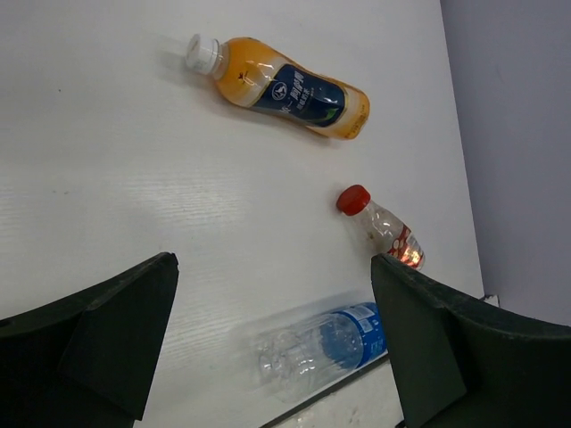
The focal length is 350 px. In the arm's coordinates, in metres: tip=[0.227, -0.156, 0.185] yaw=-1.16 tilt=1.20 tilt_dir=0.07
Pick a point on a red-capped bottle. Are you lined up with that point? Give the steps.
Red-capped bottle: at (391, 236)
Spot straight below the gripper: (139, 271)
Error right in the picture ≈ 0.302 m
Error up in the picture ≈ 0.049 m
Picture right, in the arm's axes = (cos(yaw), sin(yaw)) = (cos(-1.16), sin(-1.16)) = (0.399, -0.917)
Picture up, in the arm's axes = (-sin(yaw), cos(yaw)) = (0.917, 0.399)
Move = error right × picture right + error up × picture up = 0.302 × (0.399, -0.917) + 0.049 × (0.917, 0.399) = (0.165, -0.257) m
Target = tip + move = (0.227, -0.156) + (0.165, -0.257) = (0.392, -0.413) m
Distance to move = √(0.165² + (-0.257)²) = 0.305 m
Lined up (within 0.02 m)? 0.305 ≥ 0.02, so no
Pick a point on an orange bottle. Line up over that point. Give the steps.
Orange bottle: at (256, 78)
Spot straight below the gripper: (139, 271)
Error right in the picture ≈ 0.075 m
Error up in the picture ≈ 0.177 m
Picture right, in the arm's axes = (cos(yaw), sin(yaw)) = (cos(-1.16), sin(-1.16)) = (0.399, -0.917)
Picture up, in the arm's axes = (-sin(yaw), cos(yaw)) = (0.917, 0.399)
Move = error right × picture right + error up × picture up = 0.075 × (0.399, -0.917) + 0.177 × (0.917, 0.399) = (0.192, 0.002) m
Target = tip + move = (0.227, -0.156) + (0.192, 0.002) = (0.419, -0.154) m
Distance to move = √(0.192² + 0.002²) = 0.192 m
Lined up to begin with (within 0.02 m)? 0.192 ≥ 0.02, so no
